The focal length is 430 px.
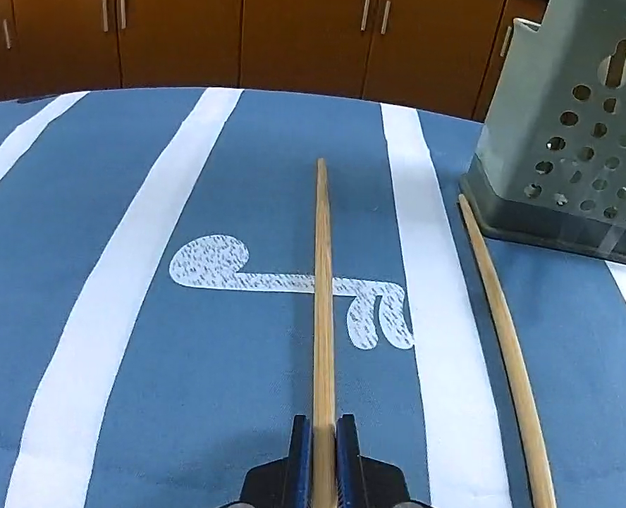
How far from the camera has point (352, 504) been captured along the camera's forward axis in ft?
0.23

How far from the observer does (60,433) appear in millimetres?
113

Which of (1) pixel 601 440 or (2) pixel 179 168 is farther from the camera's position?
(2) pixel 179 168

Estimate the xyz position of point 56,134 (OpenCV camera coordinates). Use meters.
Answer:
(-0.174, -0.088, 0.254)

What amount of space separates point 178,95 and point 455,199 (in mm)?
210

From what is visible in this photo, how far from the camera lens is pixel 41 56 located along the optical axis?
110.9cm

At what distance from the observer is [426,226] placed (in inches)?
8.31

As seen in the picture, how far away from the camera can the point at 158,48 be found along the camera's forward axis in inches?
45.74

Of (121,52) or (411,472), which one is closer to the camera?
(411,472)

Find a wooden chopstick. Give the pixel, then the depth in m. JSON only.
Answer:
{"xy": [323, 300], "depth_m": 0.162}

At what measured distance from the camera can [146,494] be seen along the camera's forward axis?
10.4 cm

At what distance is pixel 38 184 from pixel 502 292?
249 mm

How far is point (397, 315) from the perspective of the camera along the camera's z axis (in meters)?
0.17

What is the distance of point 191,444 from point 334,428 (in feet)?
0.14

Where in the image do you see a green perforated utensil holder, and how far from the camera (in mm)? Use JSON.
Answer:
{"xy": [605, 138], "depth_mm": 167}

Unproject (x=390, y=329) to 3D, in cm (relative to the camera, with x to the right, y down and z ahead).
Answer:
(2.9, 2.8, 15.9)

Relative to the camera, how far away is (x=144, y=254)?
177 millimetres

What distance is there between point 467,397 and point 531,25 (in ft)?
0.56

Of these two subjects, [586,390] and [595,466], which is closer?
[595,466]
